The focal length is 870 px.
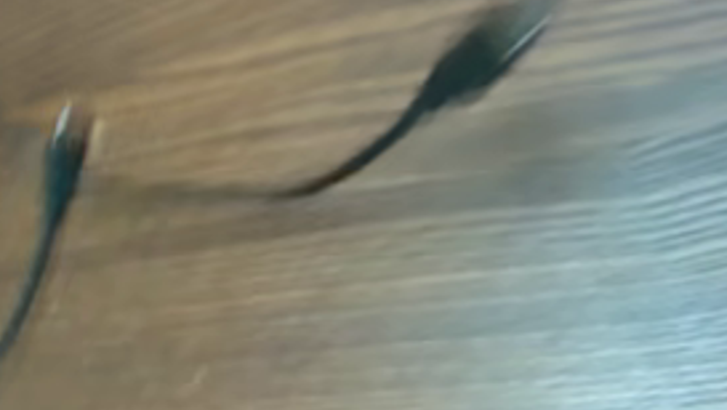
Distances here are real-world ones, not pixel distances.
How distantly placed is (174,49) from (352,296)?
0.14m

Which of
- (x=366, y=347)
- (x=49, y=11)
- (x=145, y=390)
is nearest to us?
(x=366, y=347)

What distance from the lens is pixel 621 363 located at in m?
0.27

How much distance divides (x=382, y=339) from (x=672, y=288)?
0.10 m

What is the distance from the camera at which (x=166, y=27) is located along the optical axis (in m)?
0.38

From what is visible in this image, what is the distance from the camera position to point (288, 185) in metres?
0.33

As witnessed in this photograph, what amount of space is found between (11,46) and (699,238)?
31.0 cm

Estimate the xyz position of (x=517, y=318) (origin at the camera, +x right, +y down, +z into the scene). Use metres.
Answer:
(0.052, 0.038, 0.289)

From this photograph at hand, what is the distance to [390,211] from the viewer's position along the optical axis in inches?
12.42

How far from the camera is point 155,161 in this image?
14.13 inches

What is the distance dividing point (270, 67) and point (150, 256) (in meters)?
0.09

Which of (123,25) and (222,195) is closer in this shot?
(222,195)

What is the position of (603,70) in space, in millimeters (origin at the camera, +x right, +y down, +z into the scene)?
(81, -45, 302)

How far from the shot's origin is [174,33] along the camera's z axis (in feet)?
1.22

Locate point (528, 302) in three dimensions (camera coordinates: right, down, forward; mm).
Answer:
(55, 33, 289)

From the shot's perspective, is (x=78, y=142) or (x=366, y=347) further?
(x=78, y=142)

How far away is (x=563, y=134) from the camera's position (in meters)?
0.30

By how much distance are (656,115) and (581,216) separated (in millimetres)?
41

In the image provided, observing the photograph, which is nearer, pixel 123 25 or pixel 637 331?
pixel 637 331

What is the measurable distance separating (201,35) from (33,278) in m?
0.13

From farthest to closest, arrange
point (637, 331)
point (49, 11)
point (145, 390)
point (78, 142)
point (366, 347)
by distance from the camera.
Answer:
point (49, 11)
point (78, 142)
point (145, 390)
point (366, 347)
point (637, 331)

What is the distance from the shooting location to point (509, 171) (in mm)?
304

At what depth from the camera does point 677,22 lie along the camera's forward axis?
298 mm
